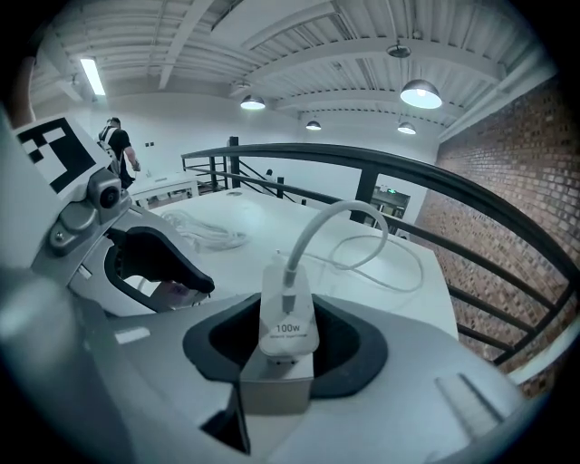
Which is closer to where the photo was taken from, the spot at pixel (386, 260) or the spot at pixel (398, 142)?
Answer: The spot at pixel (386, 260)
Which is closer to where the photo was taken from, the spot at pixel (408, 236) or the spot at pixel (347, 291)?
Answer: The spot at pixel (347, 291)
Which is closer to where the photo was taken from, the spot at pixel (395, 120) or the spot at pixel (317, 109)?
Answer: The spot at pixel (395, 120)
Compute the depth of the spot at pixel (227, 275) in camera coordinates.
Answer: 0.18 meters
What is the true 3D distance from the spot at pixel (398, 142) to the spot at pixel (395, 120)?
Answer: 0.83 meters
